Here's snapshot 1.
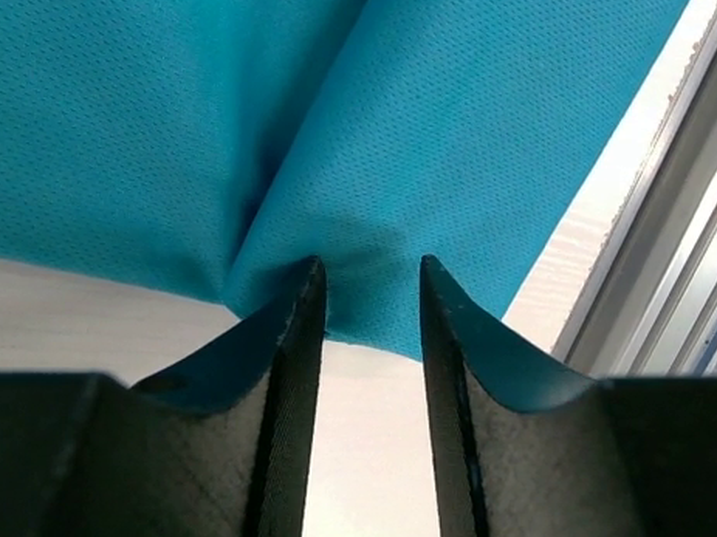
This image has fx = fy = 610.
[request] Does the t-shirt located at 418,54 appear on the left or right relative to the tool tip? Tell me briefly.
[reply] right
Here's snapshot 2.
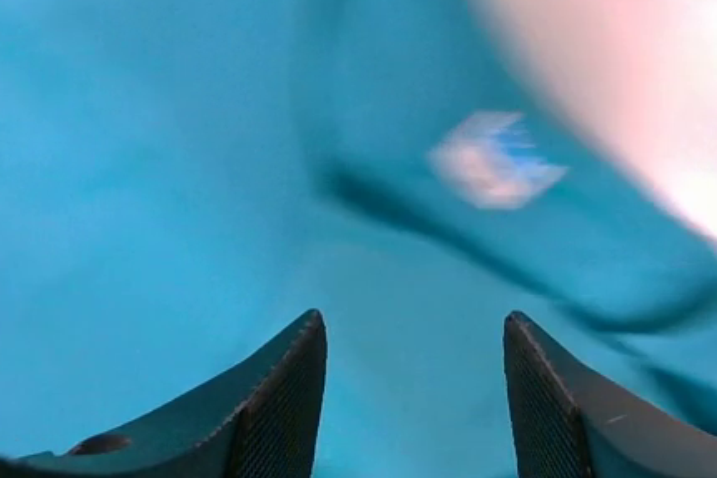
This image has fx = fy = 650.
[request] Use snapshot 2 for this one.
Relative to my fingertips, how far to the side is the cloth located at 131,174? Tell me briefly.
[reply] About 0.117 m to the left.
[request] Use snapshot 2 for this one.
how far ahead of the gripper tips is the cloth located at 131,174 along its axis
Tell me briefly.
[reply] 0.105 m more.
